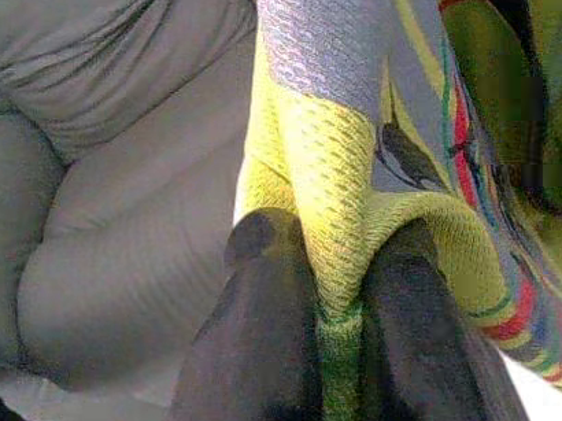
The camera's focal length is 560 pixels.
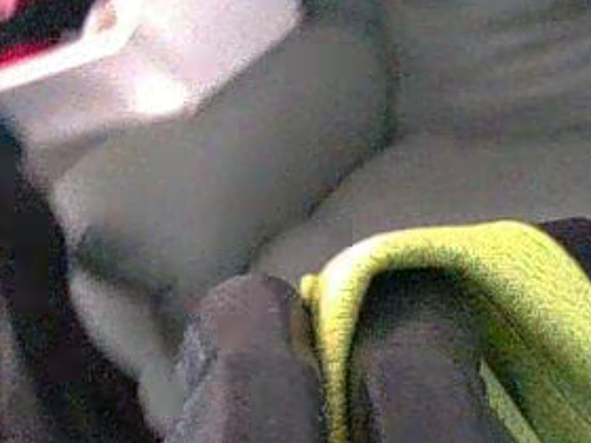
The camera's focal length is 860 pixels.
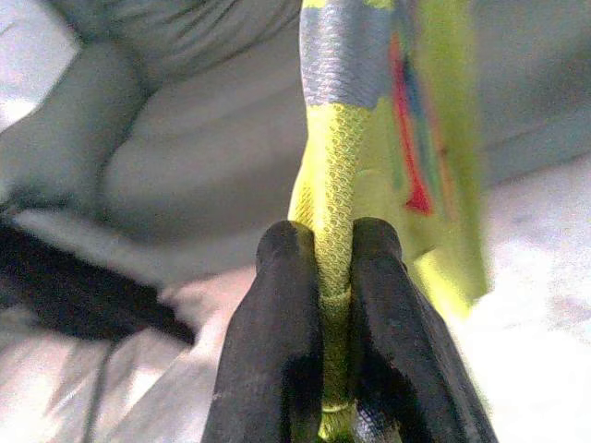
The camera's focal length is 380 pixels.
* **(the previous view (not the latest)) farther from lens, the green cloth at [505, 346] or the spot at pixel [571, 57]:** The spot at pixel [571, 57]
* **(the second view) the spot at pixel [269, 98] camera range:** 96.2 cm
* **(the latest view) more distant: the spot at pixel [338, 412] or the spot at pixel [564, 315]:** The spot at pixel [564, 315]
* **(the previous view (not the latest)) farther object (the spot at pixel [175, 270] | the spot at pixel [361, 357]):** The spot at pixel [175, 270]
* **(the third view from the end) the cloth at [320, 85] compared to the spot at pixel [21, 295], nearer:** The cloth at [320, 85]
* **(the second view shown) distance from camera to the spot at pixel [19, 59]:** 96.5 cm
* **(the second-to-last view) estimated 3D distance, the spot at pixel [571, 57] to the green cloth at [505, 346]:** 92.8 cm
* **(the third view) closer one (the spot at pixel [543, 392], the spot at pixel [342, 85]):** The spot at pixel [342, 85]
